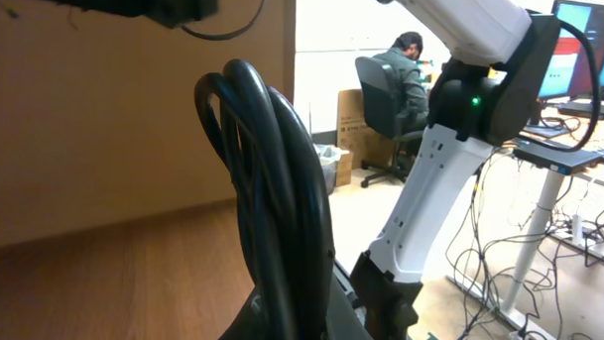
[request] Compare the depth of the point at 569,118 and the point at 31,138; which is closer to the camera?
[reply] The point at 31,138 is the nearer one.
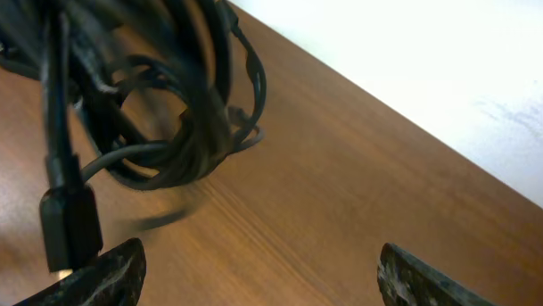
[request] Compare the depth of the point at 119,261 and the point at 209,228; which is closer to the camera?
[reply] The point at 119,261 is the nearer one.
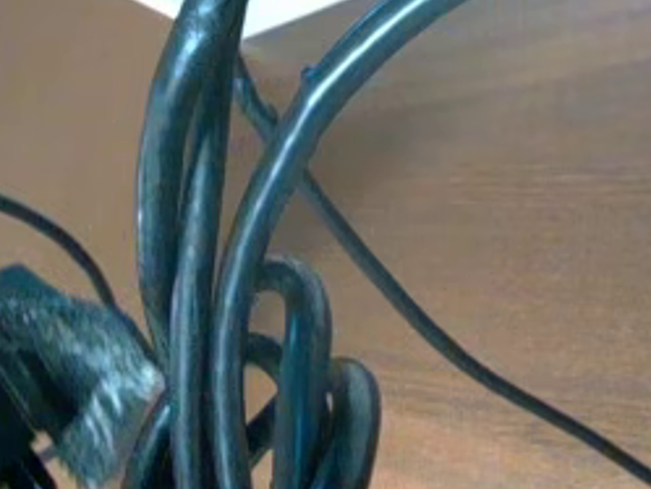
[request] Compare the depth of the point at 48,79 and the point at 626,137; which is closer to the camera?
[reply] The point at 626,137 is the nearer one.
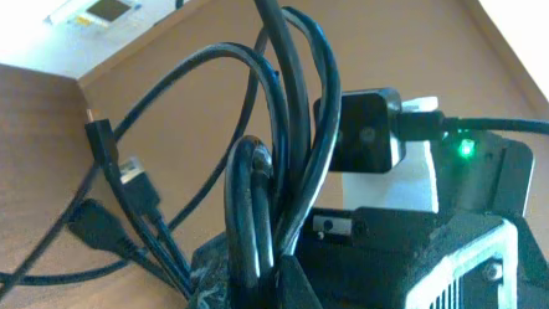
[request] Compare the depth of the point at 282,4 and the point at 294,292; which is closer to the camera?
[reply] The point at 294,292 is the nearer one.
